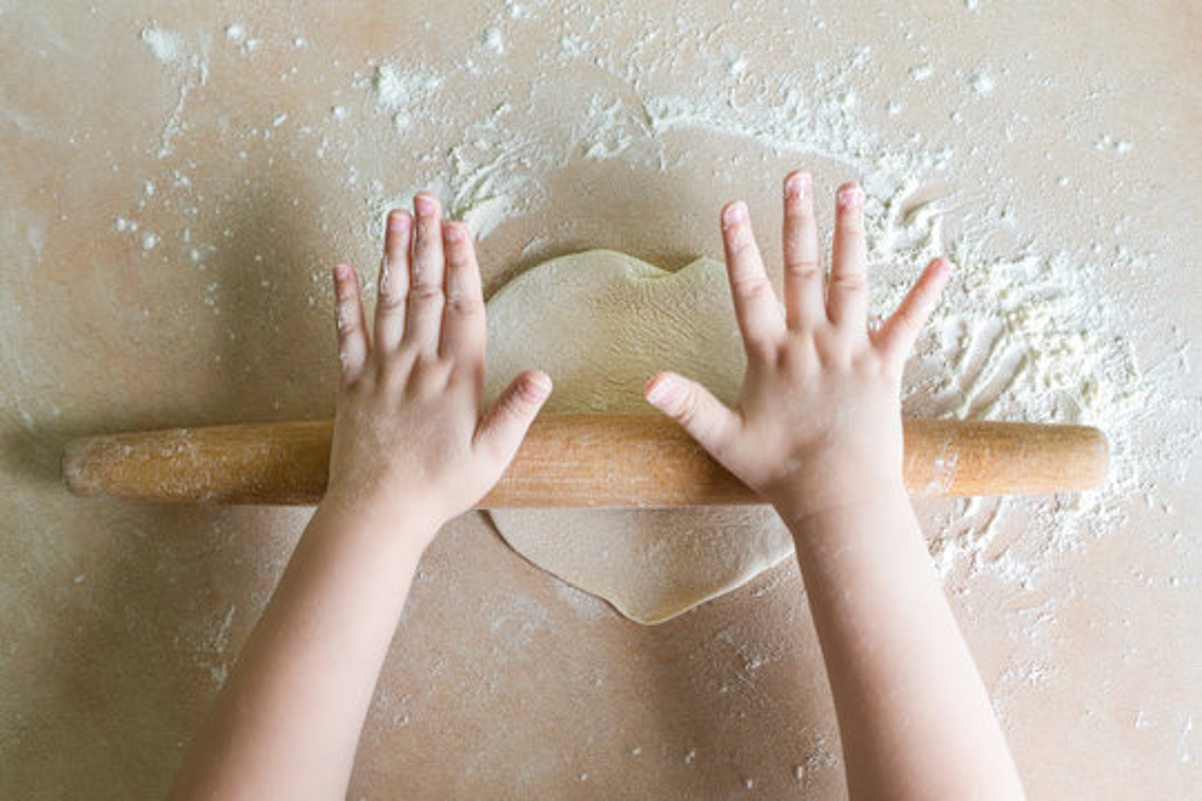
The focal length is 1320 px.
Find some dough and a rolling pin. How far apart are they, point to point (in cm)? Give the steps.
Dough: at (608, 374), depth ~ 53.4 cm
Rolling pin: at (570, 459), depth ~ 48.3 cm
Difference in the image plane ~ 3.5 cm
Depth difference = 53.4 - 48.3 = 5.1 cm
Straight-line distance = sqrt(difference in the image plane**2 + depth difference**2) = sqrt(3.5**2 + 5.1**2) = 6.2 cm
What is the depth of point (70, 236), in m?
0.560
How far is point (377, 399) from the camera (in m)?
0.500
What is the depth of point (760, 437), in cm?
48.1
